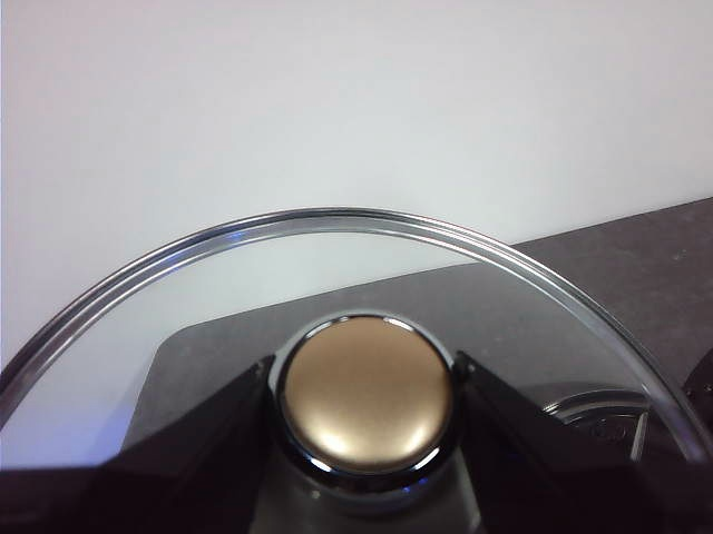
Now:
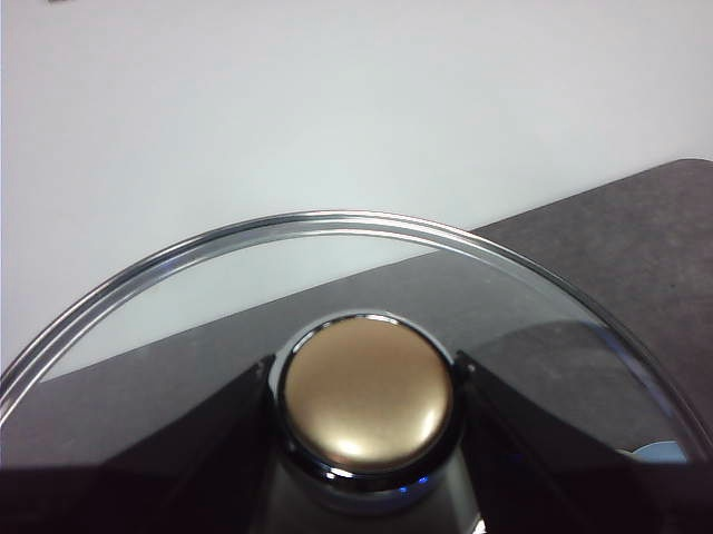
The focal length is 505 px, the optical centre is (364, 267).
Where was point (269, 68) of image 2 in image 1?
[458, 40]
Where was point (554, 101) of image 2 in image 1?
out of view
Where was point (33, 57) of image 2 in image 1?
[260, 36]
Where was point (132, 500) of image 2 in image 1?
on the gripper
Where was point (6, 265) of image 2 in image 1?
[224, 216]
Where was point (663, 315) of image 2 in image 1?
out of view
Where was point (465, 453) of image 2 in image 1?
on the gripper
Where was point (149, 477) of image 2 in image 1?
on the gripper
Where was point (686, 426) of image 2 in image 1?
moved
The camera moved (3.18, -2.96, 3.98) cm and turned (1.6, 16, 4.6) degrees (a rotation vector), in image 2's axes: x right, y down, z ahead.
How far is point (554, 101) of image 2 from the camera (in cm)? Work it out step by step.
Match in image 1: out of view, so can't triangulate
Depth ≈ 86.3 cm
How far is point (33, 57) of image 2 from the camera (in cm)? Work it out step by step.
Match in image 1: (260, 36)
Lens distortion: small
Corrected for the turn = (260, 36) rotated by (-1.6, -16, -4.6) degrees = (82, 44)
Disparity in x = 82 - 33 = 49 px
Pixels from centre = 82 - 364 = -282 px
Depth = (focal length * move right - pixels from centre * move ahead) / disparity = (505 * 3.18 - (-282) * 3.98) / 49 = (1605.9 - (-1122.36)) / 49 = 2728.26 / 49 = 55.7 cm
